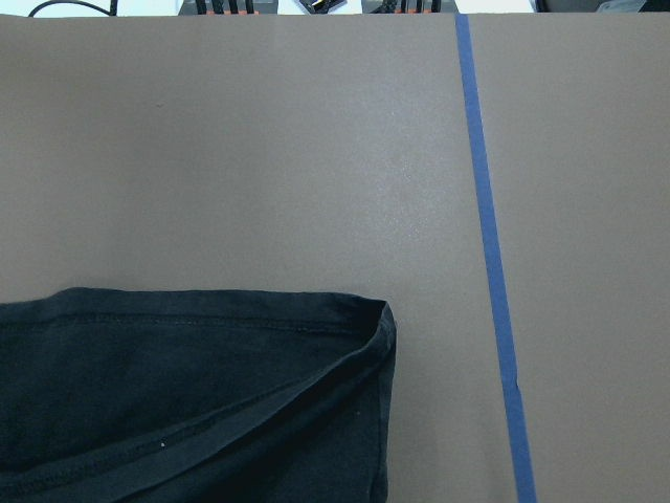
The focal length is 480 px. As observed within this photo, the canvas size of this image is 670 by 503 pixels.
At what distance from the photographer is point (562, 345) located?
10.99 inches

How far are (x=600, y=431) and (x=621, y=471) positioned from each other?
0.85 inches

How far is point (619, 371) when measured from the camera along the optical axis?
27.5 centimetres

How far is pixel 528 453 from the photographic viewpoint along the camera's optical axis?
258mm

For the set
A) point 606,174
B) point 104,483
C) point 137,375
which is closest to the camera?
point 104,483

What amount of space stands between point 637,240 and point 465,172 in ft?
0.374

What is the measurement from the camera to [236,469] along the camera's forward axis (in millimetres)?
245

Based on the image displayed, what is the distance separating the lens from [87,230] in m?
0.298

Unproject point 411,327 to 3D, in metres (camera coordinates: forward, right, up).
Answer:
(0.281, 0.044, -0.045)

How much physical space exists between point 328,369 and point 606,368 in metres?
0.160

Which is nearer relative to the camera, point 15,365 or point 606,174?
point 15,365

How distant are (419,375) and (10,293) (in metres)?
0.242

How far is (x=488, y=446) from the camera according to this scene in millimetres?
259

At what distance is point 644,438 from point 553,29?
284 millimetres

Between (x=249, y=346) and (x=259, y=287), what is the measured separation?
0.035 meters

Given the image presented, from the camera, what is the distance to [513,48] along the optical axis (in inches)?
13.87

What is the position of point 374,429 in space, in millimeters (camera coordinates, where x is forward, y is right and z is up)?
(258, 20, -95)

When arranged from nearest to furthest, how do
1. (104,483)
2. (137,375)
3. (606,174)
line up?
(104,483)
(137,375)
(606,174)

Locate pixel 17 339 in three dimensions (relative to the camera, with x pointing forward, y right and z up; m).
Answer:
(0.273, -0.181, -0.050)

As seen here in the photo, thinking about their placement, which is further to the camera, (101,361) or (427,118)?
(427,118)

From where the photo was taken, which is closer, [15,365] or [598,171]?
[15,365]

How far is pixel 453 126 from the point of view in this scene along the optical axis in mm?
328

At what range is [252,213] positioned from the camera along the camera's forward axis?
304mm
